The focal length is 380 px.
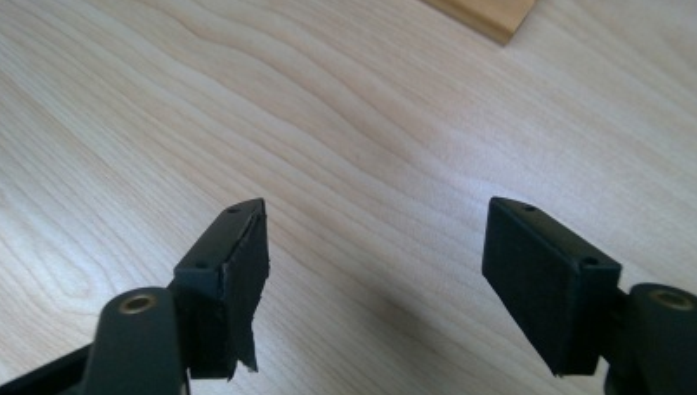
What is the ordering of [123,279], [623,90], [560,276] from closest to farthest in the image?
[560,276] → [123,279] → [623,90]

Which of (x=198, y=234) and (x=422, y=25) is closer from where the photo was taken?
(x=198, y=234)

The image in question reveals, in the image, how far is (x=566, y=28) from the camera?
176 millimetres

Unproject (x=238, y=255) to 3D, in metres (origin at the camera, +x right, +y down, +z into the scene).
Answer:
(-0.022, 0.011, 0.073)

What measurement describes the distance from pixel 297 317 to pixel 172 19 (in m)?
0.150

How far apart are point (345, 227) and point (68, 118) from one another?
0.131 m

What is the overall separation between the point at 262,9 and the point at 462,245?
0.142 meters

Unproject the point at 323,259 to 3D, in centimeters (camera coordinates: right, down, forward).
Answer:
(-1.0, 2.4, 14.6)

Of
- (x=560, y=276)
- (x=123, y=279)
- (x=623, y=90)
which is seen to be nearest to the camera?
(x=560, y=276)

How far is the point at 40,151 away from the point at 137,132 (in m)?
0.041

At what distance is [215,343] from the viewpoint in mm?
67

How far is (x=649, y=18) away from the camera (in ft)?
0.581

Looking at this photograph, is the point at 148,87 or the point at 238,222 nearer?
the point at 238,222

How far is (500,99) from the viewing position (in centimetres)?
16.5

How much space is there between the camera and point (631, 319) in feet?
0.206

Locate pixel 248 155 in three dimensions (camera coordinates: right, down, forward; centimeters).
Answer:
(-4.2, -1.8, 15.8)

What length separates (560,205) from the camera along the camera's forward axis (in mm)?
151

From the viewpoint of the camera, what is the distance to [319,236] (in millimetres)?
148

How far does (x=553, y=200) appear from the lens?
5.99 inches

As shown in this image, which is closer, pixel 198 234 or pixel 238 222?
pixel 238 222

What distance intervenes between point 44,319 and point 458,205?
0.539 ft

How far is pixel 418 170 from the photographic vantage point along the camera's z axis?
0.512 ft

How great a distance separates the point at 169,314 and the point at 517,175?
0.139 m
